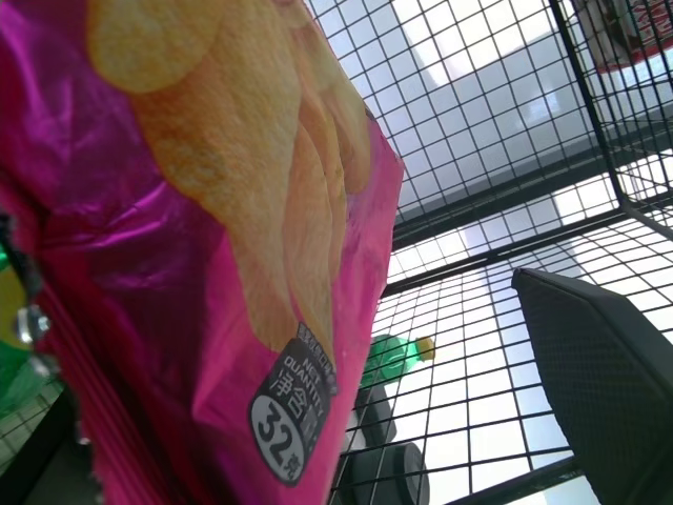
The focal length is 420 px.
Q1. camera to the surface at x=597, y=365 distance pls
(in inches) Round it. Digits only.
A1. 3

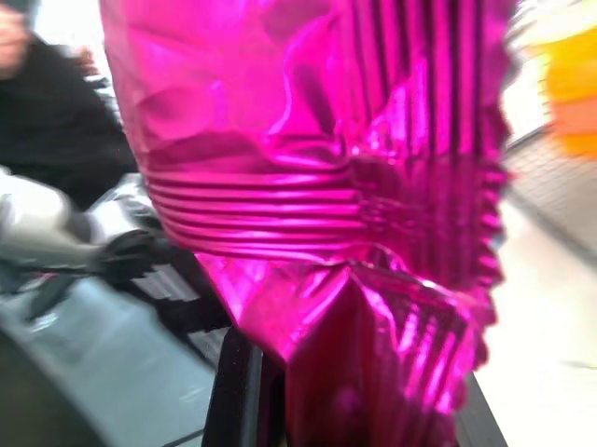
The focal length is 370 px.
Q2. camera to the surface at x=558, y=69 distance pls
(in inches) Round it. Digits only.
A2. 11

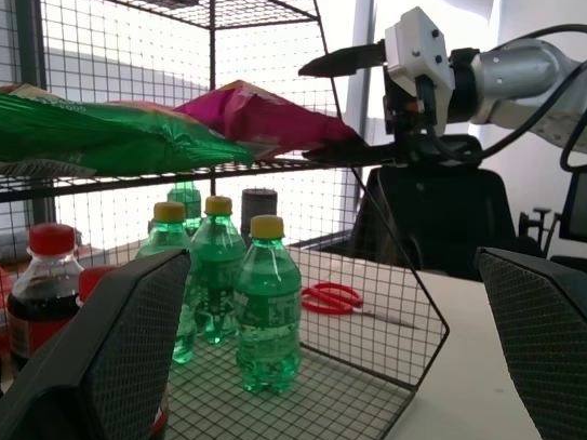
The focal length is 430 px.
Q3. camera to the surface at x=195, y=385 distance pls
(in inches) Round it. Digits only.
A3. 15

